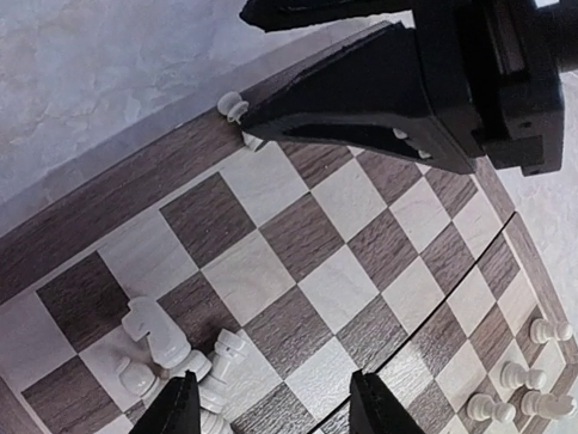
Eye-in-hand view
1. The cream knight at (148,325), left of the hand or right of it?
Left.
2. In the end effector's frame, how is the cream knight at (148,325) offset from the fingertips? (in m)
Left 0.045 m; down 0.023 m; forward 0.045 m.
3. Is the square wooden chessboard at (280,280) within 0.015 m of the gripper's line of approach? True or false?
False.
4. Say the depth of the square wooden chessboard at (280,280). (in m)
0.178 m.
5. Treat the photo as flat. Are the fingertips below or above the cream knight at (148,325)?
Below.
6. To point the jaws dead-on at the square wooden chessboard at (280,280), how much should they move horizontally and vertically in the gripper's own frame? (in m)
Right 0.004 m; down 0.028 m.
